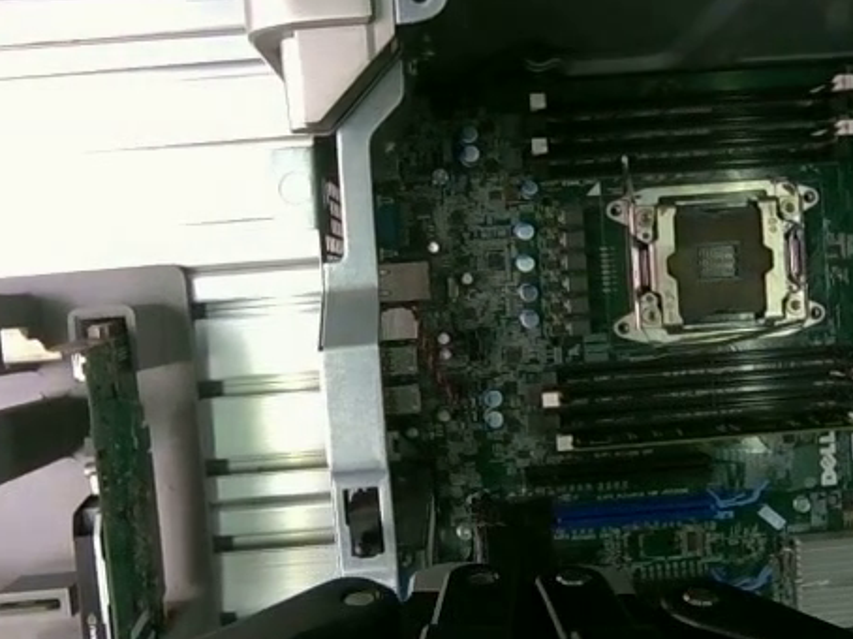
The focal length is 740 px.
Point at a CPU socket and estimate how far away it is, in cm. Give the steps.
Position in the image: (720, 245)
Endpoints: (631, 266), (805, 257)
Span in pixels = √((805 − 631)² + (266 − 257)²) = 174 px
True span ≈ 8.4 cm
Depth = focal length × true span / span in pixels = 740 × 8.4 / 174 = 35.7 cm
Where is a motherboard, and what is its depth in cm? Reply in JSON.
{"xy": [694, 309], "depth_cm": 35.3}
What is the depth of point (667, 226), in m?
0.350
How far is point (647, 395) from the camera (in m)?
0.354
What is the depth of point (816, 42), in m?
0.326
